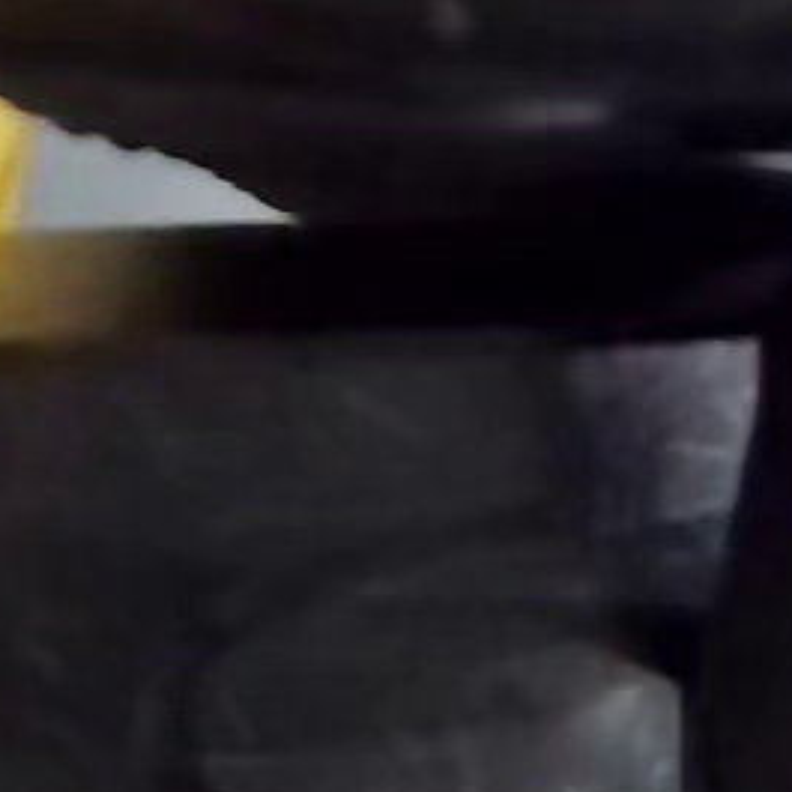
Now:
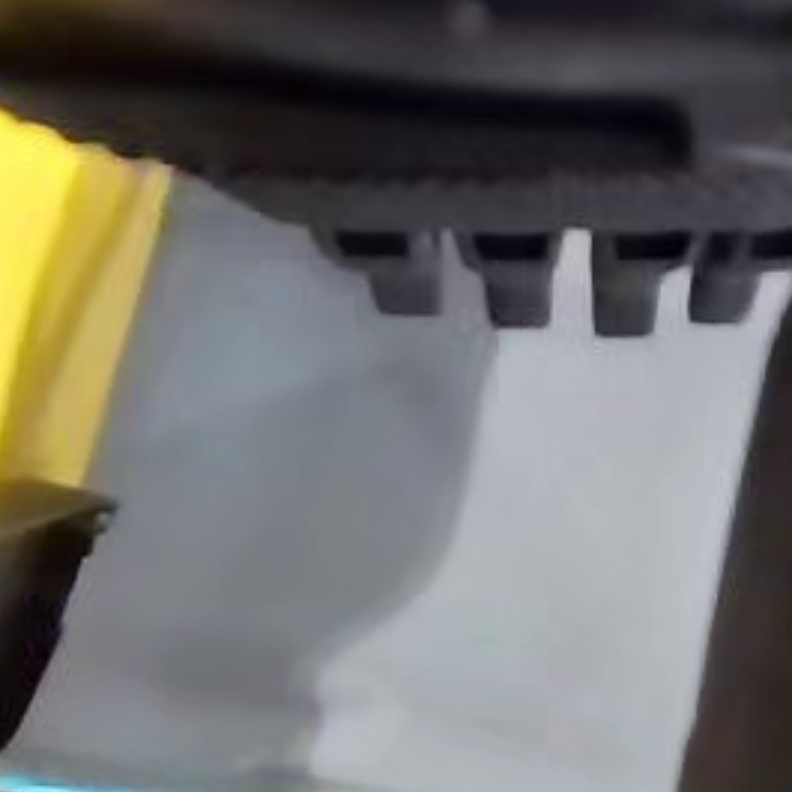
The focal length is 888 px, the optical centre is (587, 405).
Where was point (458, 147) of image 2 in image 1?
on the gripper
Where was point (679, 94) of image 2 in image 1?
on the gripper
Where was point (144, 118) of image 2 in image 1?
on the gripper
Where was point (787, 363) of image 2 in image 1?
on the gripper
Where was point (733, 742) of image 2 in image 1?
on the gripper
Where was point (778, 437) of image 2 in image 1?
on the gripper
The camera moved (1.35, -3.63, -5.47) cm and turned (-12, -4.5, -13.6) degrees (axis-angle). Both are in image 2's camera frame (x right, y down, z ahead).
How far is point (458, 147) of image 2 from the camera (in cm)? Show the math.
Same point in image 1: it moves with the camera, so can't triangulate
Depth by eye ≈ 6.2 cm
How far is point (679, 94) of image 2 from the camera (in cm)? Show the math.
Same point in image 1: it moves with the camera, so can't triangulate
Depth by eye ≈ 5.5 cm
